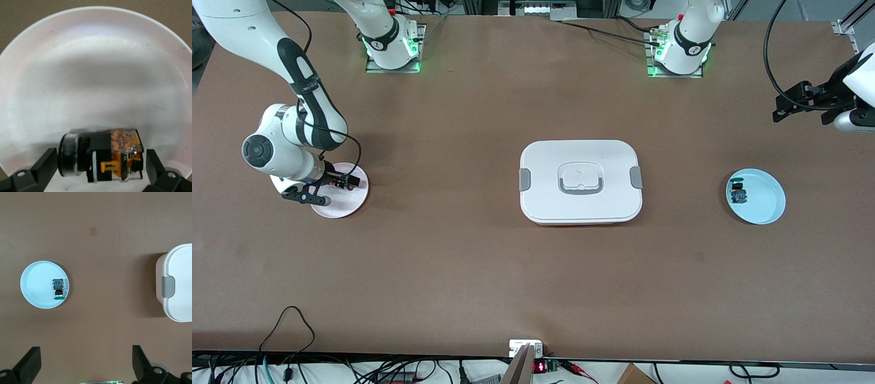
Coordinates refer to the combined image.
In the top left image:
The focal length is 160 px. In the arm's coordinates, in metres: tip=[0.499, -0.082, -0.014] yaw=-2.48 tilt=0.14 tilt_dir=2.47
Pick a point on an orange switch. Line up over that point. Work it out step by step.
Orange switch: pixel (105, 156)
Where the gripper would land: (103, 153)
Error right in the image ≈ 0.003 m
Error up in the image ≈ 0.027 m
Image right, in the arm's axes = (cos(yaw), sin(yaw)) = (cos(-2.48), sin(-2.48)) = (-0.789, -0.614)
Image up, in the arm's axes = (-sin(yaw), cos(yaw)) = (0.614, -0.789)
Move = error right × image right + error up × image up = 0.003 × (-0.789, -0.614) + 0.027 × (0.614, -0.789) = (0.014, -0.023) m
New position = tip + move = (0.499, -0.082) + (0.014, -0.023) = (0.513, -0.105) m
Distance to move = √(0.014² + (-0.023)²) = 0.027 m
Lined up before the move (within 0.02 m)? 0.027 ≥ 0.02, so no
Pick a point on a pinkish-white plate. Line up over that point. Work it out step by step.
Pinkish-white plate: pixel (101, 59)
Where the gripper would land: (103, 153)
Error right in the image ≈ 0.002 m
Error up in the image ≈ 0.096 m
Image right, in the arm's axes = (cos(yaw), sin(yaw)) = (cos(-2.48), sin(-2.48)) = (-0.789, -0.614)
Image up, in the arm's axes = (-sin(yaw), cos(yaw)) = (0.614, -0.789)
Move = error right × image right + error up × image up = 0.002 × (-0.789, -0.614) + 0.096 × (0.614, -0.789) = (0.057, -0.077) m
New position = tip + move = (0.499, -0.082) + (0.057, -0.077) = (0.556, -0.159) m
Distance to move = √(0.057² + (-0.077)²) = 0.096 m
Lined up before the move (within 0.02 m)? 0.096 ≥ 0.02, so no
